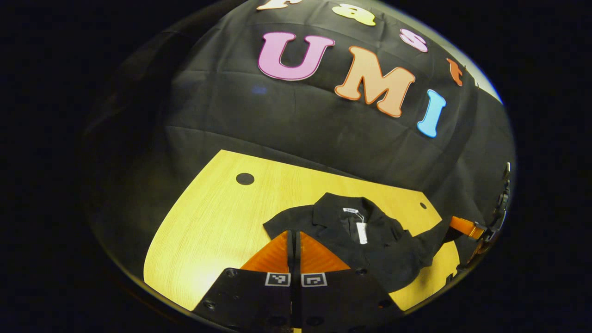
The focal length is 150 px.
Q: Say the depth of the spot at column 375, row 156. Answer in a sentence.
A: Measured from the camera, the spot at column 375, row 156 is 600 mm away.
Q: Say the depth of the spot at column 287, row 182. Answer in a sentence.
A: Measured from the camera, the spot at column 287, row 182 is 425 mm away.
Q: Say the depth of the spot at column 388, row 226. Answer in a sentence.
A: Measured from the camera, the spot at column 388, row 226 is 329 mm away.
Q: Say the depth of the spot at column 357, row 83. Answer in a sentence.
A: Measured from the camera, the spot at column 357, row 83 is 437 mm away.
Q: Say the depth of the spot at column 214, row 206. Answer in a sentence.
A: Measured from the camera, the spot at column 214, row 206 is 273 mm away.
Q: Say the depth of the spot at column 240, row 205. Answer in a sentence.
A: Measured from the camera, the spot at column 240, row 205 is 300 mm away.
